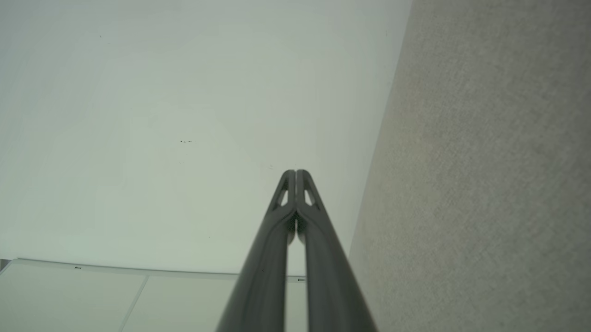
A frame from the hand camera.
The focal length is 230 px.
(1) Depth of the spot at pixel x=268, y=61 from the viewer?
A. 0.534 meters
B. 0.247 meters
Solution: A
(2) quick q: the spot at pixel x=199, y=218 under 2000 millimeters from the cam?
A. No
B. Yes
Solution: B
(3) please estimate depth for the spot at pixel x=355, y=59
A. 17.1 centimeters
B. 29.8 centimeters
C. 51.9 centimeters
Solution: C
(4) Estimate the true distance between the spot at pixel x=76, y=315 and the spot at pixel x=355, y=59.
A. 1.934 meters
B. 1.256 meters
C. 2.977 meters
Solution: B
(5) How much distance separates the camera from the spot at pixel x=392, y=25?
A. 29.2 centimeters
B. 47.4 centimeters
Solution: B
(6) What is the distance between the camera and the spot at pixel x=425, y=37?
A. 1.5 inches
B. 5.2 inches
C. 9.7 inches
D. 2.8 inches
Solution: C
